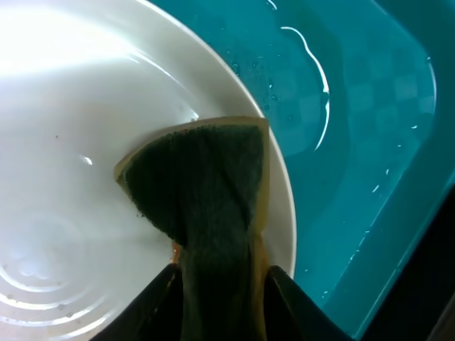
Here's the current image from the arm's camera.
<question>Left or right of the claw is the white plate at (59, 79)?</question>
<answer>left</answer>
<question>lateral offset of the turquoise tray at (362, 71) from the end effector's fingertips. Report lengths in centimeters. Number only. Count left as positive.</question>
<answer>-6.4</answer>
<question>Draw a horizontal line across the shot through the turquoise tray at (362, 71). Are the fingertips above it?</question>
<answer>no</answer>
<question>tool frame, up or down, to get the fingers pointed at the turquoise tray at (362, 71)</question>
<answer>up</answer>
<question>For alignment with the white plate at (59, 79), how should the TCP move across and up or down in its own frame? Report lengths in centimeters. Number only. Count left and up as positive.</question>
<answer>5.9, 5.5</answer>
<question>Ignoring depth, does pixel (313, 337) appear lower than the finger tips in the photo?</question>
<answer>yes</answer>
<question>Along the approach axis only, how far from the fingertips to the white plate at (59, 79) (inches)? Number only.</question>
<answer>1.7</answer>
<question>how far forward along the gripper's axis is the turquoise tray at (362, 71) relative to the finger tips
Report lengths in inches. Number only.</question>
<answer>2.9</answer>
